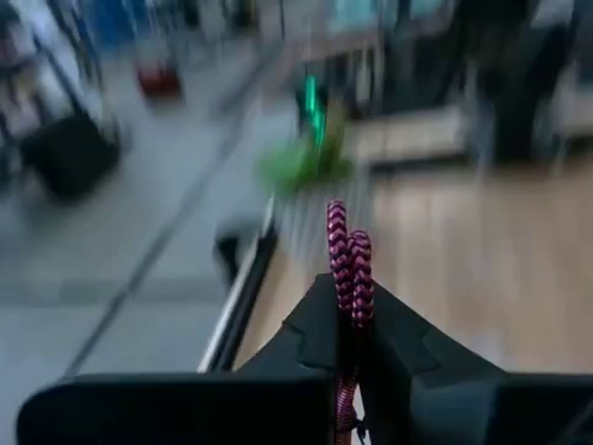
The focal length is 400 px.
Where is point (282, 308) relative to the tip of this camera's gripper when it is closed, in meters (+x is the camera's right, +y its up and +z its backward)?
(-0.034, -0.091, -0.409)

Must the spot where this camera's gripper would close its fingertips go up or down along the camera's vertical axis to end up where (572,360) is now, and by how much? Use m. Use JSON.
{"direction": "down", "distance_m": 0.110}

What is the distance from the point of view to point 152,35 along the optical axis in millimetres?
5014

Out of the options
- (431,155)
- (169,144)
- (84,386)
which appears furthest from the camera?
(169,144)

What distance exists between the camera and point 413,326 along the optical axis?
0.073m

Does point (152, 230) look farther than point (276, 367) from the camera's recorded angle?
Yes

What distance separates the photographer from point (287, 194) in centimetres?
48.9

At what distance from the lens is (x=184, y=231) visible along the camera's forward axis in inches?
97.69

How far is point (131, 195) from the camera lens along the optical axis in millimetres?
3102

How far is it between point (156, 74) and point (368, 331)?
509.2 cm

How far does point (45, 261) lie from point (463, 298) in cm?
283.9

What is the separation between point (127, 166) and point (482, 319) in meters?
3.661

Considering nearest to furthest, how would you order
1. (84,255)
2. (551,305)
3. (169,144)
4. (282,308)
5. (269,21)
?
1. (551,305)
2. (282,308)
3. (84,255)
4. (169,144)
5. (269,21)

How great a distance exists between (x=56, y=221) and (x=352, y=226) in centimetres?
317.3

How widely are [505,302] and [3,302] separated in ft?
9.076

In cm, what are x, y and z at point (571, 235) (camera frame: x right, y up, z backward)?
(34.1, -1.6, -47.5)

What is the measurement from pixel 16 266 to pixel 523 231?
3.045 meters

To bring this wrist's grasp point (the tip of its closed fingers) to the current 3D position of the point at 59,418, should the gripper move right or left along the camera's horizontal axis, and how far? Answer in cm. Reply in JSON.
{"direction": "left", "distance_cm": 3.7}

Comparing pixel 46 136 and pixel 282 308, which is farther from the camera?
pixel 46 136

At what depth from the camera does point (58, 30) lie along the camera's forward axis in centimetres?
394.1

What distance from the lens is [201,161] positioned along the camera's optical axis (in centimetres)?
324.9

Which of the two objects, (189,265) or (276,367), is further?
(189,265)

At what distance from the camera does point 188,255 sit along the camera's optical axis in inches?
89.32

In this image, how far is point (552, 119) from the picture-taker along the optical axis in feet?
1.855

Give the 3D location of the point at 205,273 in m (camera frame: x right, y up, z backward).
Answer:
(-0.466, -0.265, -2.093)

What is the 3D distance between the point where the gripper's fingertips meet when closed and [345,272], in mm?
21

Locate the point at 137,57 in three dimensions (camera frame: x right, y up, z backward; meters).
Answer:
(-1.976, 2.058, -5.083)
